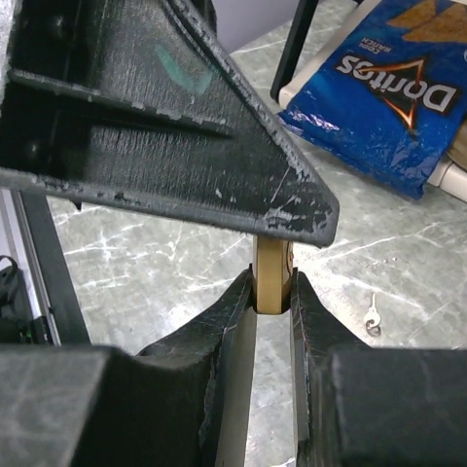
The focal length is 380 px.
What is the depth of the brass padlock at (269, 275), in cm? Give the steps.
True size ≈ 1.2 cm
Opposite edges: (253, 274), (290, 277)
Size in pixels = √((290 - 253)² + (277 - 274)²) = 37 px
Depth = focal length · true size / size in pixels = 380 · 1.2 / 37 = 12.3 cm
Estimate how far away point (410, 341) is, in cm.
35.8
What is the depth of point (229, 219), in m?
0.09
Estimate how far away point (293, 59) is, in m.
0.49
